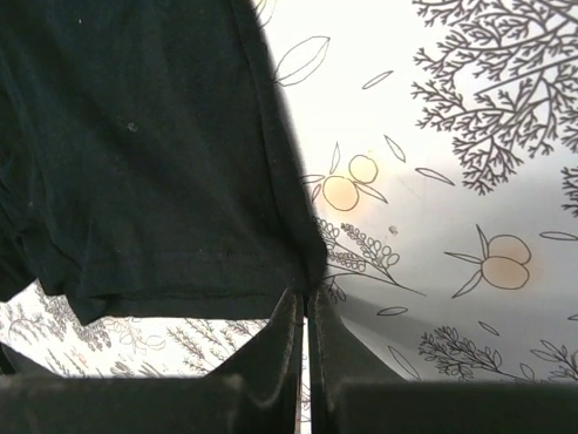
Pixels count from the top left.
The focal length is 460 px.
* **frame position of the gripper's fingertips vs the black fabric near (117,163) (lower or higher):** lower
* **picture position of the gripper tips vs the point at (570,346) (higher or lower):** higher
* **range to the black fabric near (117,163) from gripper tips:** 9.0 cm
